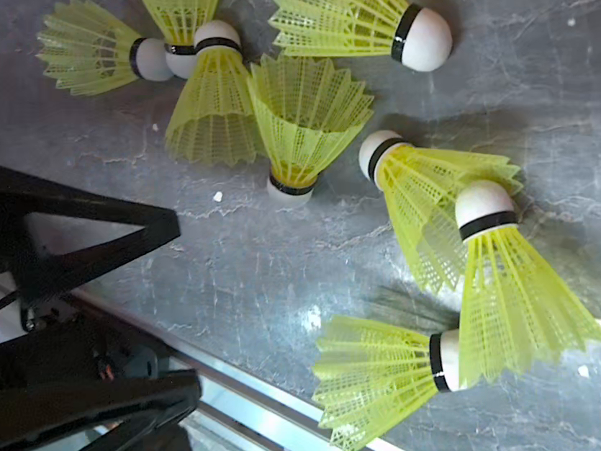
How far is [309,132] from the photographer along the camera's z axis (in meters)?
0.240

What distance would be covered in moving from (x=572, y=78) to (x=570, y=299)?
0.292 ft

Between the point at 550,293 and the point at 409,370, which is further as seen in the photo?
the point at 409,370

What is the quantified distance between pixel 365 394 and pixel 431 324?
0.052 metres

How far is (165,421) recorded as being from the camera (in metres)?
0.200

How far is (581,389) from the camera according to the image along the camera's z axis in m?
0.210

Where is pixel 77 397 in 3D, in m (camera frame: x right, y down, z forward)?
(-0.066, 0.049, 0.179)

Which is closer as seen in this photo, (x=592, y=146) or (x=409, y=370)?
(x=592, y=146)

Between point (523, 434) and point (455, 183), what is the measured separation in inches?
5.03

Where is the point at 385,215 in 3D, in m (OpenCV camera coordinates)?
(0.049, -0.006, 0.269)

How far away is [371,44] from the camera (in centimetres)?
22.2

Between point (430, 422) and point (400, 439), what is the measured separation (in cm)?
2.6

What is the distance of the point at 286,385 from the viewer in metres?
0.349

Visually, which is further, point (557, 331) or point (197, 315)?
point (197, 315)

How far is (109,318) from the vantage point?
19.14 inches

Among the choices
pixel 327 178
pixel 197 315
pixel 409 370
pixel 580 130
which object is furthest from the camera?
pixel 197 315

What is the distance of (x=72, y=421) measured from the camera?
7.02 inches

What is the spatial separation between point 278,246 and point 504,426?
171 mm

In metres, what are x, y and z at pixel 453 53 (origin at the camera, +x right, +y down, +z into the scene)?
(0.076, -0.079, 0.224)

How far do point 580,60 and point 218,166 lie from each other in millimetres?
247

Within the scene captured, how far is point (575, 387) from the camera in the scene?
211mm

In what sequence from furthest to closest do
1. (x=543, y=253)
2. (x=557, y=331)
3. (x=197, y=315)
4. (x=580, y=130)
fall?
(x=197, y=315)
(x=543, y=253)
(x=580, y=130)
(x=557, y=331)

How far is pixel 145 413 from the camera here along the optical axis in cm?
19.2
